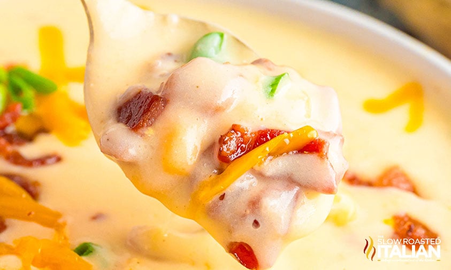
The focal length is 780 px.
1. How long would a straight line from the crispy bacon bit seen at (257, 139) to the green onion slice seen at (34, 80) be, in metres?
0.076 metres
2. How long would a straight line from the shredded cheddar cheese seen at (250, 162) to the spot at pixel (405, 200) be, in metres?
0.055 metres
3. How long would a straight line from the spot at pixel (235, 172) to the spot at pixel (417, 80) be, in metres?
0.085 metres
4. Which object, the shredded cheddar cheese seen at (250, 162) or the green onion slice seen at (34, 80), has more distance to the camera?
the green onion slice
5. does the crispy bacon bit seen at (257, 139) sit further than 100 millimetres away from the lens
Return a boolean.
true
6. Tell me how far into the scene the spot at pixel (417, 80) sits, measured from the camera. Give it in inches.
7.7 inches
